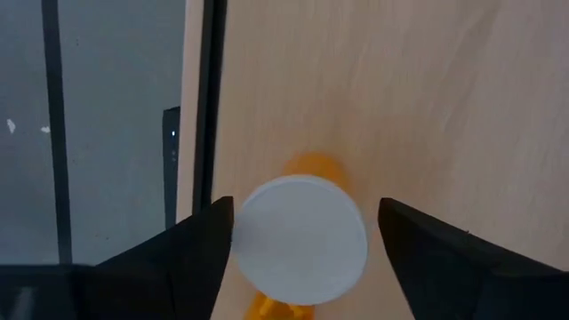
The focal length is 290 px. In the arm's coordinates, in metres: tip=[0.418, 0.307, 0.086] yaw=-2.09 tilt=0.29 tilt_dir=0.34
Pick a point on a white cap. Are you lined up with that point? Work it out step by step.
White cap: pixel (299, 244)
Going straight down, the gripper lands at: (312, 213)
Gap right in the image ~ -0.001 m
Gap up in the image ~ -0.004 m
Image right, in the arm's axes = (cos(yaw), sin(yaw)) = (cos(-2.09), sin(-2.09)) = (-0.496, -0.868)
Image up, in the arm's axes = (-sin(yaw), cos(yaw)) = (0.868, -0.496)
Move = gap right * image right + gap up * image up = -0.001 * (-0.496, -0.868) + (-0.004) * (0.868, -0.496) = (-0.003, 0.003) m
Goal = tip + move = (0.418, 0.307) + (-0.003, 0.003) = (0.415, 0.310) m
Distance to move = sqrt((-0.003)**2 + 0.003**2) = 0.004 m
Lined up (within 0.02 m)? 0.004 < 0.02, so yes
